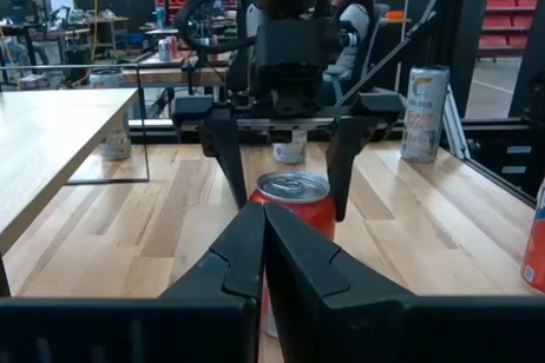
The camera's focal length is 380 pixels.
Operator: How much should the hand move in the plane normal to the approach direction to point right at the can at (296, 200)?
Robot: 3.6 centimetres right / 6.6 centimetres down
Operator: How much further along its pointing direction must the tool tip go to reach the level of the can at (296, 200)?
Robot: 14.4 centimetres
